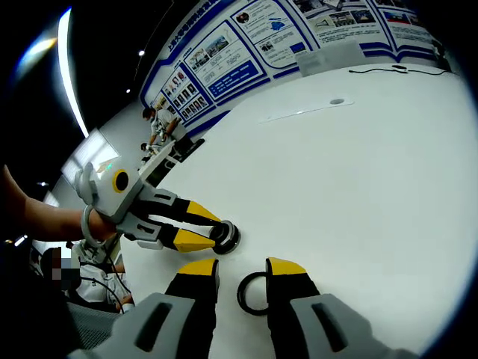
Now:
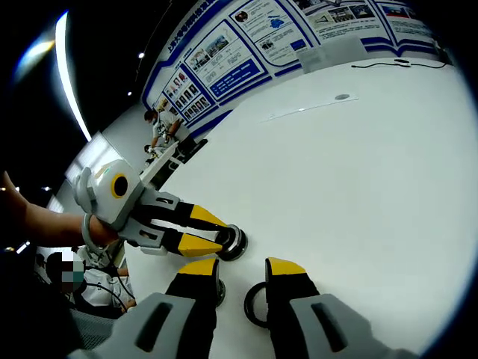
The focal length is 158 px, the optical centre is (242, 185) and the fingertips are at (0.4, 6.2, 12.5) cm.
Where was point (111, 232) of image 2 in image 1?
[110, 226]
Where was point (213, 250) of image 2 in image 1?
[207, 246]
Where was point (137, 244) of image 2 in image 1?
[134, 237]
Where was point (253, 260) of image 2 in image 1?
[246, 254]
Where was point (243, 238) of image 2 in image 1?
[236, 233]
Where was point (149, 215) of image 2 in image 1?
[146, 210]
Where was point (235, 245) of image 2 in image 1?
[228, 239]
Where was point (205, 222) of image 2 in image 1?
[200, 217]
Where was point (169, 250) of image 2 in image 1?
[165, 245]
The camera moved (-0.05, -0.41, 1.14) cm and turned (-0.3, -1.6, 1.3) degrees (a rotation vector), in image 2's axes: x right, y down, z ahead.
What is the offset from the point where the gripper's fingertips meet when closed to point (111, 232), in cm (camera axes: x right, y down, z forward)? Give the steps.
In image 1: (110, 226)
Lens distortion: too large to triangulate
Depth by eye ≈ 14.3 cm
Right of the camera ≈ -16.5 cm
Down from the camera ≈ 6.1 cm
Offset = (right, down, depth) - fingertips = (-16.5, 6.1, 14.3) - (0.4, 6.2, 12.5) = (-16.9, -0.1, 1.8) cm
Would the fingertips close on that exact spot? no
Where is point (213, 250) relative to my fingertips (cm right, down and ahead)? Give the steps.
In image 1: (207, 246)
Lens distortion: small
Corrected for the turn = (207, 246) rotated by (0.3, 1.6, -1.3) degrees = (213, 245)
Shift in y = 245 - 250 = -5 px, too small to triangulate
Depth by eye ≈ 15.8 cm
Right of the camera ≈ -3.1 cm
Down from the camera ≈ 7.1 cm
Offset = (right, down, depth) - fingertips = (-3.1, 7.1, 15.8) - (0.4, 6.2, 12.5) = (-3.5, 0.9, 3.3) cm
Would the fingertips close on that exact spot? no
